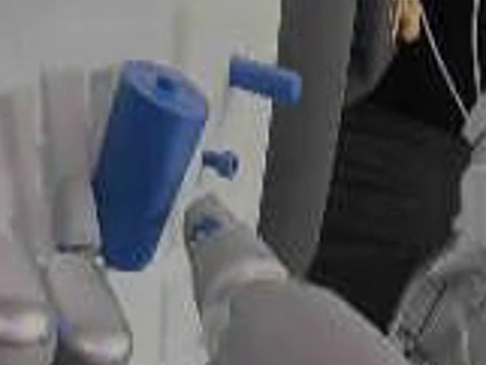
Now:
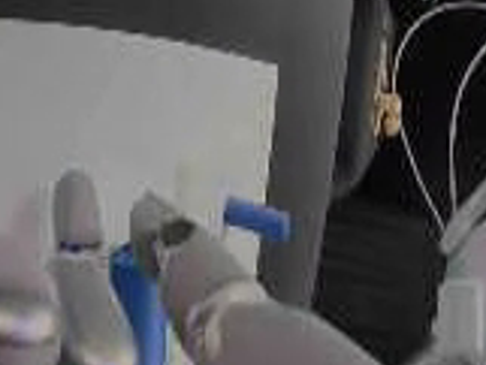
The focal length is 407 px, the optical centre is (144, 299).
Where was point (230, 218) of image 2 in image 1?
[237, 80]
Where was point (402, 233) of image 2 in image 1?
[422, 144]
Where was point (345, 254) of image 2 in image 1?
[362, 161]
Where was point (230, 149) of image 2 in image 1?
[238, 6]
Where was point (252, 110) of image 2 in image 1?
out of view
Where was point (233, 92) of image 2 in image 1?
out of view
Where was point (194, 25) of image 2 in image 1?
out of view
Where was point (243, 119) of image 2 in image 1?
out of view
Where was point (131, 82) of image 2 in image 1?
out of view
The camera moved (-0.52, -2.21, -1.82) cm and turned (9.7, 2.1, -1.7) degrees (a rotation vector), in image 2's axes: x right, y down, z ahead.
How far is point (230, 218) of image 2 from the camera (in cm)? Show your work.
Same point in image 1: (237, 80)
Lens distortion: too large to triangulate
Depth by eye: about 26.5 cm
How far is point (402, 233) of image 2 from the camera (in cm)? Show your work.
Same point in image 1: (422, 144)
Lens distortion: too large to triangulate
Depth by eye: about 235.7 cm
